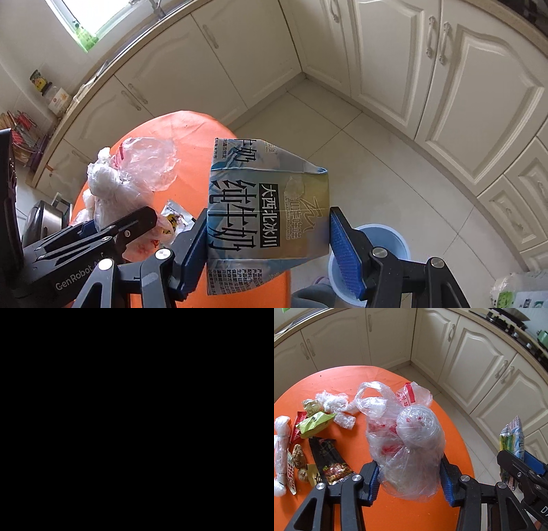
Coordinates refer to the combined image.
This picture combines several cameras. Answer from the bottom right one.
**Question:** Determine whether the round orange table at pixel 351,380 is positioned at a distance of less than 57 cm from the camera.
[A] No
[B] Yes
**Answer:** [B] Yes

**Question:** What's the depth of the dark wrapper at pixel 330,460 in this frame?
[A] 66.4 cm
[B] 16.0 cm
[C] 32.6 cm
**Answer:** [B] 16.0 cm

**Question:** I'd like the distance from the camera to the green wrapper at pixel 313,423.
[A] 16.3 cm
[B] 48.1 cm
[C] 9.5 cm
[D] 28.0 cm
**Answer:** [A] 16.3 cm

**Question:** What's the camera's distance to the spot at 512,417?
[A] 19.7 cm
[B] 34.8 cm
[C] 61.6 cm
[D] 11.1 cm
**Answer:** [C] 61.6 cm

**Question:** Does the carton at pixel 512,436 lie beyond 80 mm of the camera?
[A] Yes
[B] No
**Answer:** [A] Yes

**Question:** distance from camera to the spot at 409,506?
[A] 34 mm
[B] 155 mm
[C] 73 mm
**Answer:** [B] 155 mm

